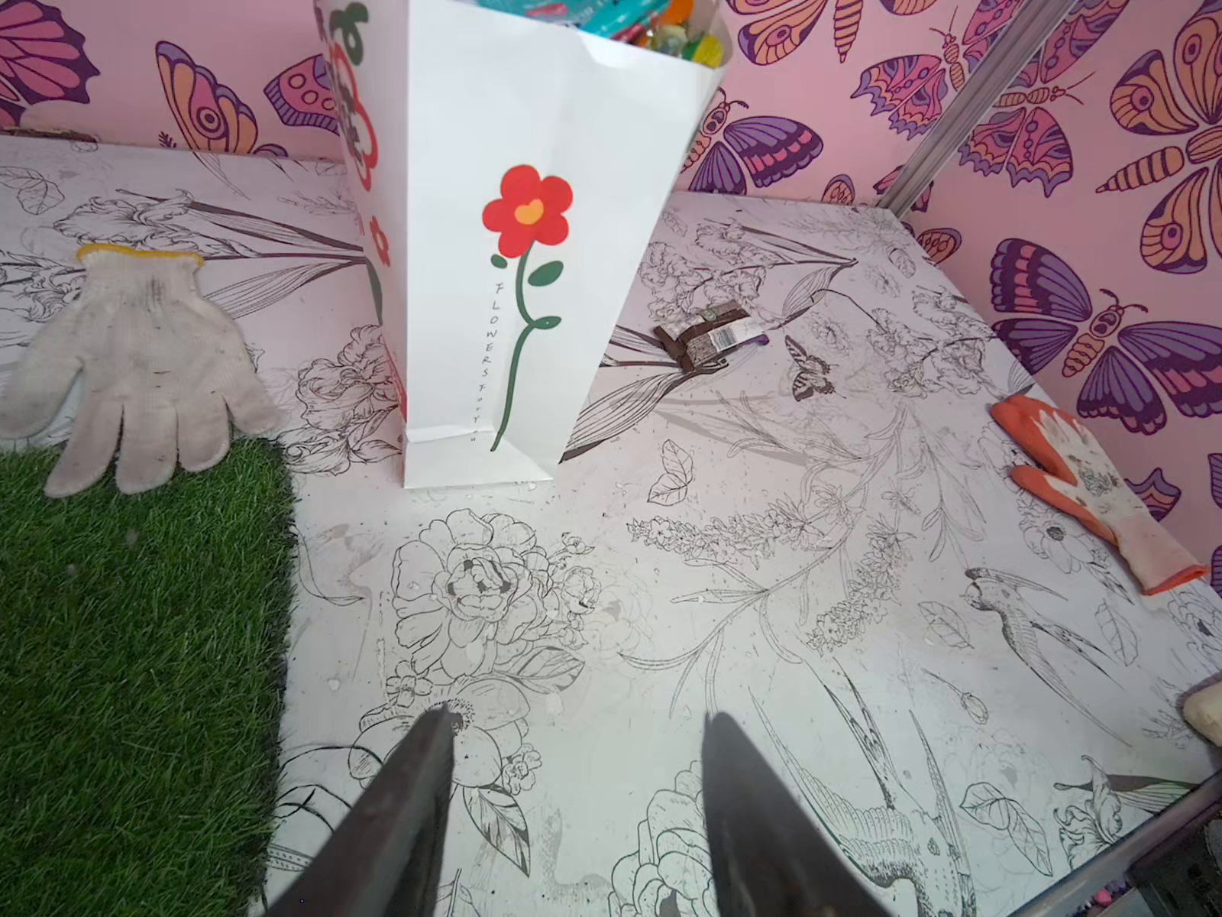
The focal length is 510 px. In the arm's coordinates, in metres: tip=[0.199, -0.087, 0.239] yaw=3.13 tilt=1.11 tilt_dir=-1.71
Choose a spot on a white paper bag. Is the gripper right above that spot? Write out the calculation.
White paper bag: pixel (506, 319)
Spot straight below the gripper: (462, 815)
Offset right in the picture ≈ -0.014 m, ignoring height (the point only appears right of the landing spot because of the viewpoint)
Offset up in the picture ≈ 0.190 m
Picture right, in the arm's axes = (cos(yaw), sin(yaw)) = (cos(3.13), sin(3.13)) = (-1.000, 0.012)
Picture up, in the arm's axes = (-sin(yaw), cos(yaw)) = (-0.012, -1.000)
Move = offset right × picture right + offset up × picture up = -0.014 × (-1.000, 0.012) + 0.190 × (-0.012, -1.000) = (0.012, -0.190) m
Target = tip + move = (0.199, -0.087) + (0.012, -0.190) = (0.211, -0.277) m
Distance to move = √(0.012² + (-0.190)²) = 0.190 m
Lined up (within 0.02 m)? 0.190 ≥ 0.02, so no
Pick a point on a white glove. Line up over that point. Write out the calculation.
White glove: pixel (132, 372)
Spot straight below the gripper: (462, 815)
Offset right in the picture ≈ -0.250 m
Offset up in the picture ≈ 0.232 m
Picture right, in the arm's axes = (cos(yaw), sin(yaw)) = (cos(3.13), sin(3.13)) = (-1.000, 0.012)
Picture up, in the arm's axes = (-sin(yaw), cos(yaw)) = (-0.012, -1.000)
Move = offset right × picture right + offset up × picture up = -0.250 × (-1.000, 0.012) + 0.232 × (-0.012, -1.000) = (0.247, -0.235) m
Target = tip + move = (0.199, -0.087) + (0.247, -0.235) = (0.446, -0.322) m
Distance to move = √(0.247² + (-0.235)²) = 0.341 m
Lined up already (within 0.02 m)? 0.341 ≥ 0.02, so no
